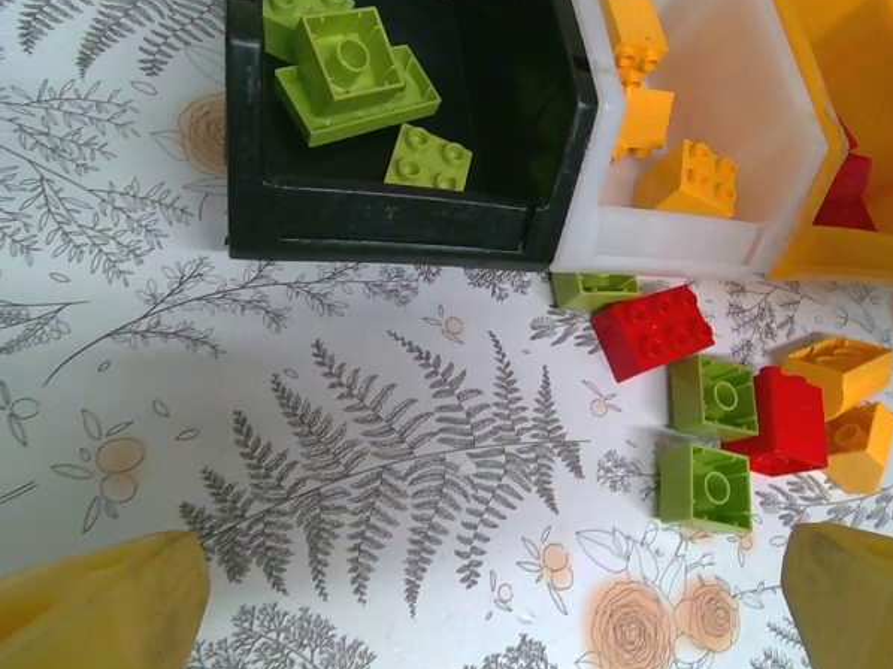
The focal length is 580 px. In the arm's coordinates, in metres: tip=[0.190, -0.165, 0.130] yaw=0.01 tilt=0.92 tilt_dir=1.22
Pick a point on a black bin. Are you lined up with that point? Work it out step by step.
Black bin: at (499, 48)
Where the gripper would land if it went straight down: (347, 567)
Error right in the picture ~ 0.041 m
Error up in the picture ~ 0.211 m
Picture right, in the arm's axes = (cos(yaw), sin(yaw)) = (cos(0.01), sin(0.01)) = (1.000, 0.010)
Picture up, in the arm's axes = (-sin(yaw), cos(yaw)) = (-0.010, 1.000)
Move = error right * picture right + error up * picture up = 0.041 * (1.000, 0.010) + 0.211 * (-0.010, 1.000) = (0.039, 0.211) m
New position = tip + move = (0.190, -0.165) + (0.039, 0.211) = (0.229, 0.046) m
Length of the move = sqrt(0.039**2 + 0.211**2) = 0.215 m
Lined up (within 0.02 m)? 0.215 >= 0.02, so no
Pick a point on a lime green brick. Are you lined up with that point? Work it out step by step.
Lime green brick: at (705, 481)
Where the gripper would land if it went straight down: (347, 567)
Error right in the picture ~ 0.137 m
Error up in the picture ~ 0.031 m
Picture right, in the arm's axes = (cos(yaw), sin(yaw)) = (cos(0.01), sin(0.01)) = (1.000, 0.010)
Picture up, in the arm's axes = (-sin(yaw), cos(yaw)) = (-0.010, 1.000)
Move = error right * picture right + error up * picture up = 0.137 * (1.000, 0.010) + 0.031 * (-0.010, 1.000) = (0.137, 0.032) m
New position = tip + move = (0.190, -0.165) + (0.137, 0.032) = (0.327, -0.133) m
Length of the move = sqrt(0.137**2 + 0.032**2) = 0.141 m
Lined up (within 0.02 m)? 0.141 >= 0.02, so no
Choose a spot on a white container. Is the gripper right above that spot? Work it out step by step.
White container: at (732, 72)
Where the gripper would land if it went straight down: (347, 567)
Error right in the picture ~ 0.161 m
Error up in the picture ~ 0.227 m
Picture right, in the arm's axes = (cos(yaw), sin(yaw)) = (cos(0.01), sin(0.01)) = (1.000, 0.010)
Picture up, in the arm's axes = (-sin(yaw), cos(yaw)) = (-0.010, 1.000)
Move = error right * picture right + error up * picture up = 0.161 * (1.000, 0.010) + 0.227 * (-0.010, 1.000) = (0.159, 0.229) m
New position = tip + move = (0.190, -0.165) + (0.159, 0.229) = (0.349, 0.064) m
Length of the move = sqrt(0.159**2 + 0.229**2) = 0.279 m
Lined up (within 0.02 m)? 0.279 >= 0.02, so no
